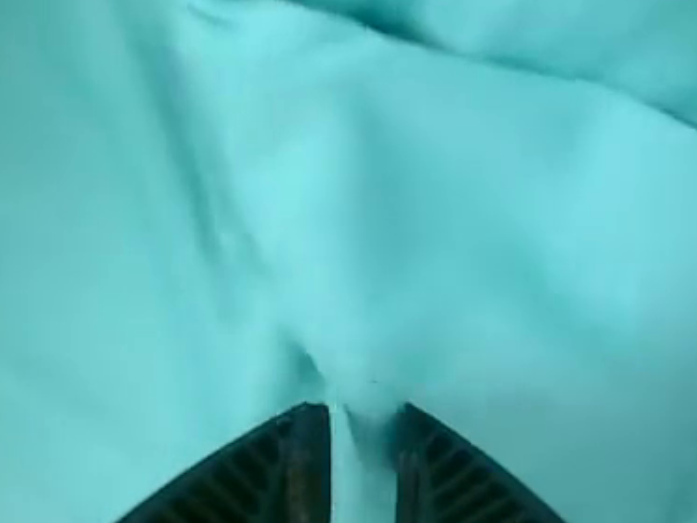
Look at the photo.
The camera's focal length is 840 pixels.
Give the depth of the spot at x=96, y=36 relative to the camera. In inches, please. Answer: It's about 4.8 in away.
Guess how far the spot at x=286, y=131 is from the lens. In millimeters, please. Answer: The camera is 124 mm from the spot at x=286, y=131.
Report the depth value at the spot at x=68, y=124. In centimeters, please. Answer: The spot at x=68, y=124 sits about 13.0 cm away.
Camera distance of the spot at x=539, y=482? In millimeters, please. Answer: Around 146 mm.
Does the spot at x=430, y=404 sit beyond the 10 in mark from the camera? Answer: no
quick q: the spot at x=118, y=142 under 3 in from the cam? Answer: no
